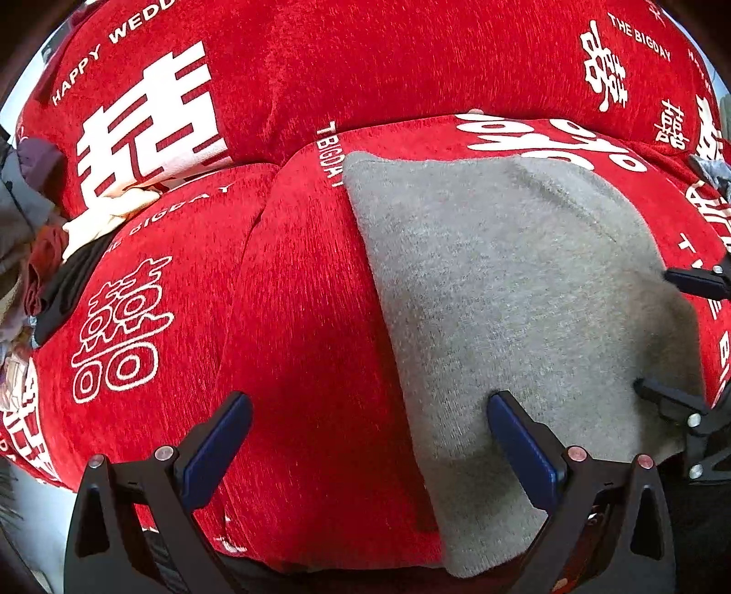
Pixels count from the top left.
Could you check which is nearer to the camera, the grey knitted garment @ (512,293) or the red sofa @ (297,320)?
the grey knitted garment

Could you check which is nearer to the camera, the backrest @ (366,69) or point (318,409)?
point (318,409)

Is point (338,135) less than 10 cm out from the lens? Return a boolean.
false

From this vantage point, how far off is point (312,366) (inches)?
7 in

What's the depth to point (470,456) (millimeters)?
93 mm

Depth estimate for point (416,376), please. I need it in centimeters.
11 cm

